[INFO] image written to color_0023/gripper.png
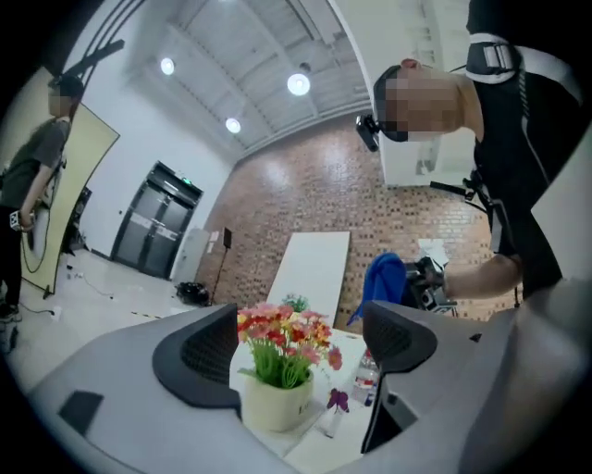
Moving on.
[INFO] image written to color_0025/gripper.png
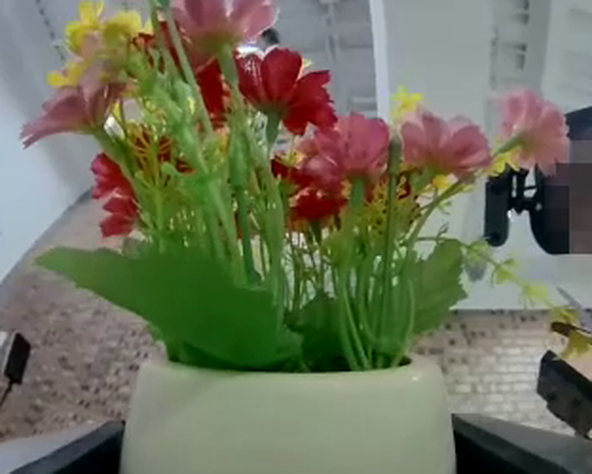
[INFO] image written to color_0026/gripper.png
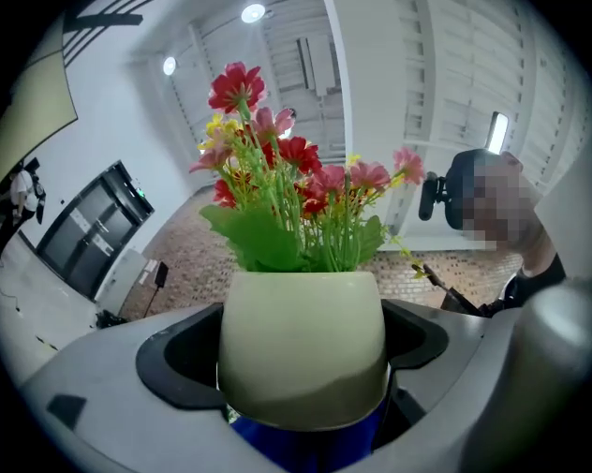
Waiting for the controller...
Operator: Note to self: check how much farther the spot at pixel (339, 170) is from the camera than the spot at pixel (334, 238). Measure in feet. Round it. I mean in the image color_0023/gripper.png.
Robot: 2 feet
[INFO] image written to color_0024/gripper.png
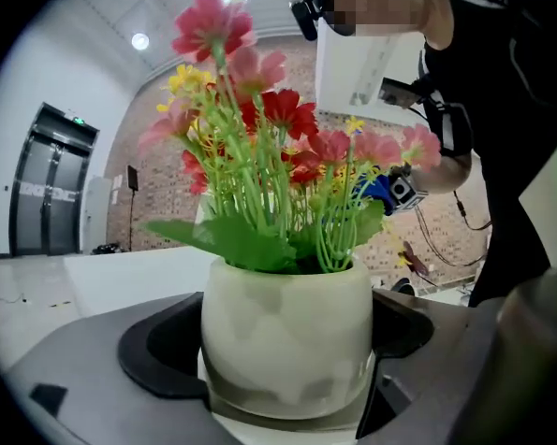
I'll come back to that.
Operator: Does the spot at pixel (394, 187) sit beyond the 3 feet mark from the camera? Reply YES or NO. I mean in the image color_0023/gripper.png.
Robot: YES
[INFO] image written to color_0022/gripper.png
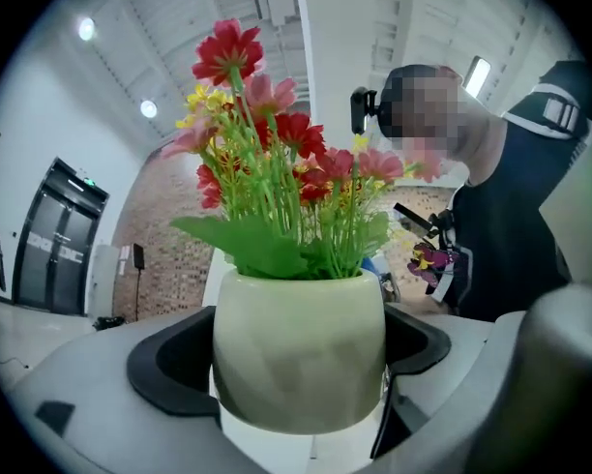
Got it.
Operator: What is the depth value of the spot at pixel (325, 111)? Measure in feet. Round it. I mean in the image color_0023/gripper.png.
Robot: 11 feet
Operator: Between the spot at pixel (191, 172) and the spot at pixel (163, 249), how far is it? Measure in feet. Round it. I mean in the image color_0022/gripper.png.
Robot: 5 feet
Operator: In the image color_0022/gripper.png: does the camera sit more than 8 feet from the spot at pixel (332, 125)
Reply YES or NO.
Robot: NO
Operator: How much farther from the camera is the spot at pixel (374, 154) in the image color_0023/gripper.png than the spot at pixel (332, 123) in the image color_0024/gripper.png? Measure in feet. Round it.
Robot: 2 feet
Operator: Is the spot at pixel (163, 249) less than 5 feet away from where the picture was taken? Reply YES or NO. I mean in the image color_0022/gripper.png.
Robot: NO
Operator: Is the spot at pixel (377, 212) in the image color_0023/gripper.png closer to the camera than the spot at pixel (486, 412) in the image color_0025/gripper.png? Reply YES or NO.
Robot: NO
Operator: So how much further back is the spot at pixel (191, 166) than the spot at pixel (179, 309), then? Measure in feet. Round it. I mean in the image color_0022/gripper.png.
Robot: 3 feet
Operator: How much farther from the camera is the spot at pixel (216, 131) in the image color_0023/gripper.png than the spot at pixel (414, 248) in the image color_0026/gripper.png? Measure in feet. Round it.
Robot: 9 feet
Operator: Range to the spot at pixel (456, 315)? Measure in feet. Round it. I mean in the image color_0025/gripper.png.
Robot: 6 feet
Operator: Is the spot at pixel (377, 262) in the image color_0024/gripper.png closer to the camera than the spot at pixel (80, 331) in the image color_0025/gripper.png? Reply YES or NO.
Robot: YES
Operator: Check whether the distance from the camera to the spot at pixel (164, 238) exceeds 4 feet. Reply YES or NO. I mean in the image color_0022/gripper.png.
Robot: YES
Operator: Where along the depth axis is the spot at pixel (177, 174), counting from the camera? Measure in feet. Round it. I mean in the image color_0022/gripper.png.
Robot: 8 feet
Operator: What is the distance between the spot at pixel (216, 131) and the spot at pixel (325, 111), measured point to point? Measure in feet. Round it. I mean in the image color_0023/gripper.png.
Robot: 14 feet
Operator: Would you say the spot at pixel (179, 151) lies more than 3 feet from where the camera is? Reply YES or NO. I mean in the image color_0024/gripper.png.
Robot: YES
